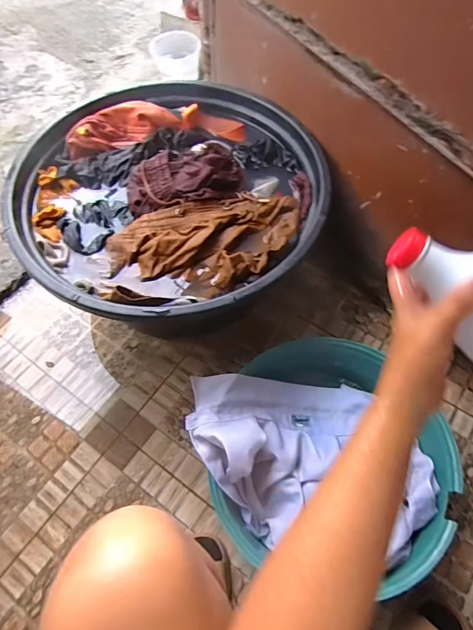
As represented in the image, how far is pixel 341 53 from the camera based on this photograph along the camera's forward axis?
1.962 ft

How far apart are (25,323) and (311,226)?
623mm

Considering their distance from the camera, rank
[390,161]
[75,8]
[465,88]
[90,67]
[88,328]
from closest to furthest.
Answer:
[465,88] → [390,161] → [88,328] → [90,67] → [75,8]

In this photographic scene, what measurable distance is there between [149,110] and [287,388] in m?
0.606

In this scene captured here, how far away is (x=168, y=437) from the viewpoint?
2.350 feet

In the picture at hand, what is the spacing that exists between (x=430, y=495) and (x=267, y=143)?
0.667 meters

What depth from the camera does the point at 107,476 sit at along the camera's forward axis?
68.3 centimetres

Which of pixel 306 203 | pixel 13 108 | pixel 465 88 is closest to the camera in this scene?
pixel 465 88

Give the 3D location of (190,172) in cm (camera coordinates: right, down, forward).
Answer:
(-8.3, -25.6, 69.5)

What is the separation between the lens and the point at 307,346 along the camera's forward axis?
2.235 ft

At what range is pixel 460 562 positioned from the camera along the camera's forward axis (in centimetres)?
61.3

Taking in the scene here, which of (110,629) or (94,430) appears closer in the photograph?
(110,629)

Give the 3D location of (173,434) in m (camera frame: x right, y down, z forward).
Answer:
(-0.116, 0.221, 0.718)

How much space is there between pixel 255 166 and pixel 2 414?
0.677 metres

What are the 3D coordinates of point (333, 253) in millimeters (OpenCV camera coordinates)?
(225, -144, 897)

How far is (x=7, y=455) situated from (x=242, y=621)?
620 millimetres

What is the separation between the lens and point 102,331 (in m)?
0.806

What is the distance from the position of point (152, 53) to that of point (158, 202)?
2.413 ft

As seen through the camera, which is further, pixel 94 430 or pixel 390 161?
pixel 94 430

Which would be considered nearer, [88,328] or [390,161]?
[390,161]

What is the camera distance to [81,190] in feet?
2.361

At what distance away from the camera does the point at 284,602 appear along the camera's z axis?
0.765 feet

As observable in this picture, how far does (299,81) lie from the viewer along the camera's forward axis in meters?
0.714
